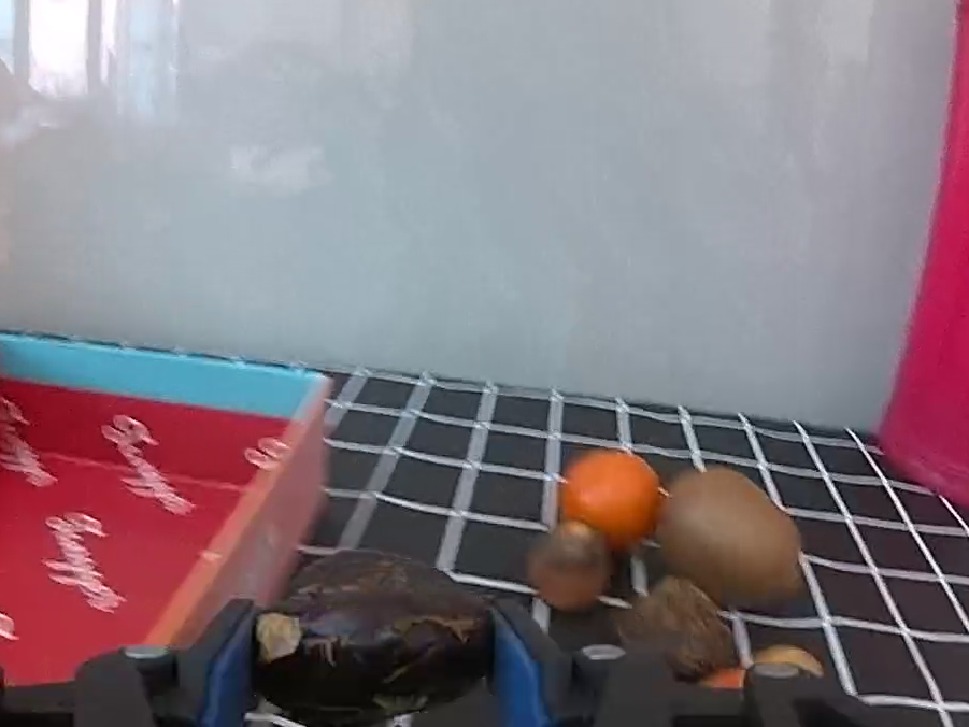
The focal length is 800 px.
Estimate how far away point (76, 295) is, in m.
0.564
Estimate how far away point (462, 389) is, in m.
0.475
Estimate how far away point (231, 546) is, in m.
0.212
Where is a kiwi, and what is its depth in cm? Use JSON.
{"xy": [725, 535], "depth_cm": 27.3}
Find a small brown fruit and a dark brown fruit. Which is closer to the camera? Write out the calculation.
Small brown fruit: pixel (677, 622), depth ≈ 24.2 cm
Dark brown fruit: pixel (569, 569), depth ≈ 28.1 cm
Comparison: 24.2 < 28.1
Answer: small brown fruit
